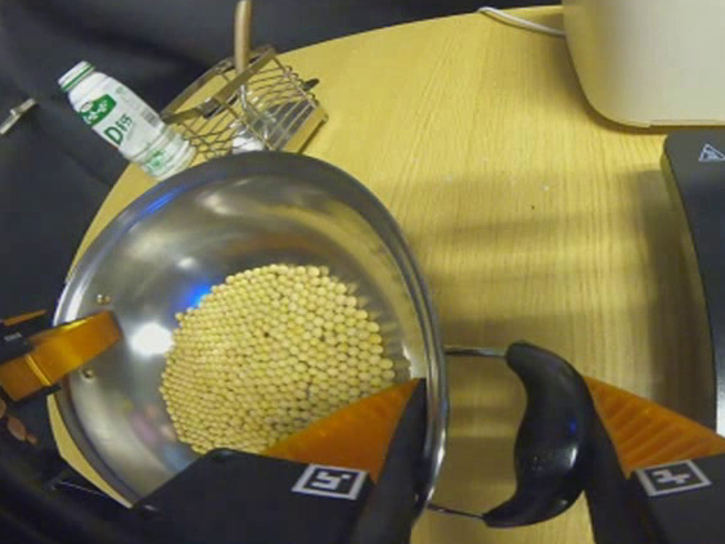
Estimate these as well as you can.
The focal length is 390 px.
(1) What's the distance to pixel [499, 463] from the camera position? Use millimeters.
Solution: It's about 149 millimeters away.
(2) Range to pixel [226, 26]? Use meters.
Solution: It's roughly 0.543 meters from the lens.
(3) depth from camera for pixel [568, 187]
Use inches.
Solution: Approximately 7.6 inches.
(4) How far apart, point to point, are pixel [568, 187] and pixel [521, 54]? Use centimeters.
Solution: Just about 18.2 centimeters.
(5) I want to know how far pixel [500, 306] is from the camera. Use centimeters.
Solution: Roughly 18.3 centimeters.
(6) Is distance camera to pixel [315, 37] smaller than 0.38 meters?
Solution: no
